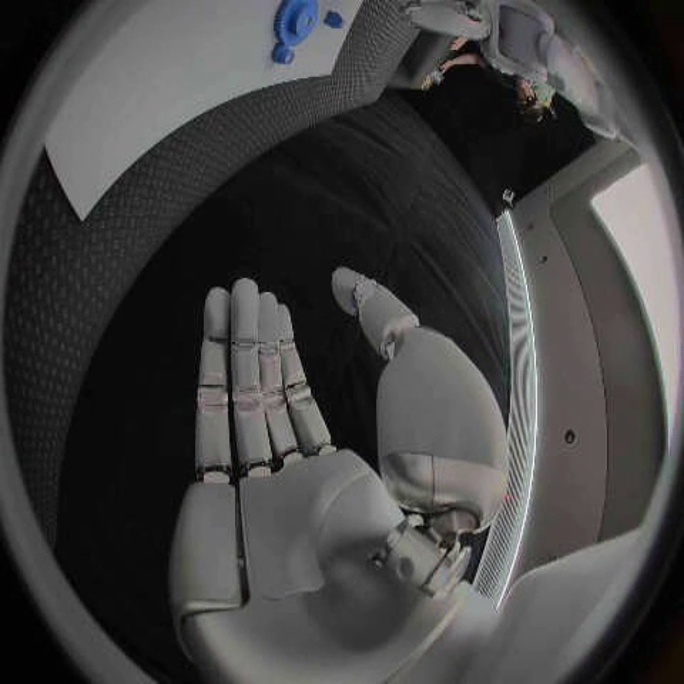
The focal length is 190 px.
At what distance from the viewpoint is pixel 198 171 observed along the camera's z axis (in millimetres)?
159

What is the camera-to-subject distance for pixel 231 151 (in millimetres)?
186

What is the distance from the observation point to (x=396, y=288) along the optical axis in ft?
2.741

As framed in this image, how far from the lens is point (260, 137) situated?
213 mm

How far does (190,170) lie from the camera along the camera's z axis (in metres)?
0.146
